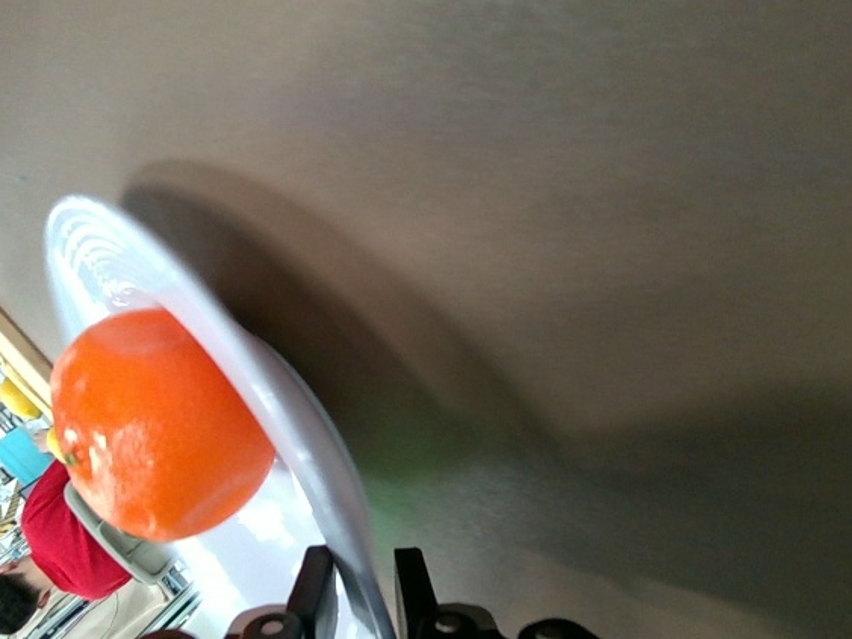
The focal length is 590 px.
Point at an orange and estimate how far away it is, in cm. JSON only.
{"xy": [167, 451], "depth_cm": 15.2}
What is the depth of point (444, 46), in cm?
8.3
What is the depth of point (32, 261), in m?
0.369
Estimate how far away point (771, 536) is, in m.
0.097
